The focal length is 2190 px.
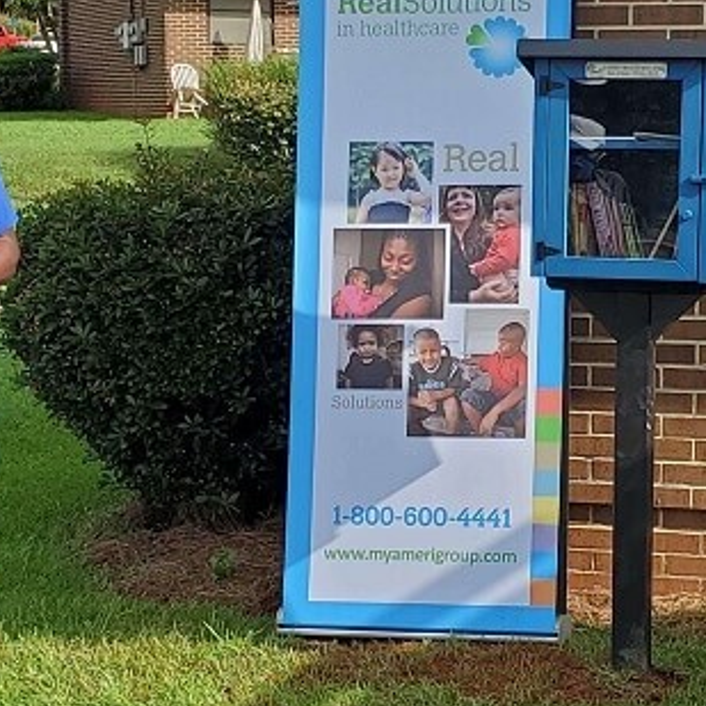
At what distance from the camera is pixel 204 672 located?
6469mm

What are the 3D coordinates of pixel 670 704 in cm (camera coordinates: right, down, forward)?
(88, 97, 603)

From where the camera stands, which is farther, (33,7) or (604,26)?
(33,7)

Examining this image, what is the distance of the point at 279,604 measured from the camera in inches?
284

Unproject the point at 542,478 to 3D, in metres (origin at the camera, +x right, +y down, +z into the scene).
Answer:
(0.58, 0.39, 6.73)

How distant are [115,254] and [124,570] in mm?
1129

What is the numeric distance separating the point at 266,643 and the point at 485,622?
2.24ft

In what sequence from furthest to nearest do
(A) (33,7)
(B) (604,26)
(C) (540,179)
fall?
(A) (33,7), (B) (604,26), (C) (540,179)

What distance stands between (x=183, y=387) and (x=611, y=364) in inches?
62.2

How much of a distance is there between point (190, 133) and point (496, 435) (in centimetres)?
2596

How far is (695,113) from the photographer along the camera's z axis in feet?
19.2

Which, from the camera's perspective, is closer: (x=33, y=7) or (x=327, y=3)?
(x=327, y=3)

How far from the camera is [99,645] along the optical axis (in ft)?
22.5

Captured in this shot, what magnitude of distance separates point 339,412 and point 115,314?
1.22 m

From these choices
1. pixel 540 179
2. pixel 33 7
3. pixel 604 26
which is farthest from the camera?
pixel 33 7

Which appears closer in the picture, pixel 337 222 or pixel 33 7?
pixel 337 222

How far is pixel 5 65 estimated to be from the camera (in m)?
43.0

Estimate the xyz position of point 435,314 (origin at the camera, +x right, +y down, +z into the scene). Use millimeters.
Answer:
(256, -121, 6820)

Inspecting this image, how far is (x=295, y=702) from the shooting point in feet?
20.1

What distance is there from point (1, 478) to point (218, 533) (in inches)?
76.8

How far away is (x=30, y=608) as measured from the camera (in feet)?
24.2

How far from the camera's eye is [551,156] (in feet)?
19.5

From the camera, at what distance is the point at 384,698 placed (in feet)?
20.2
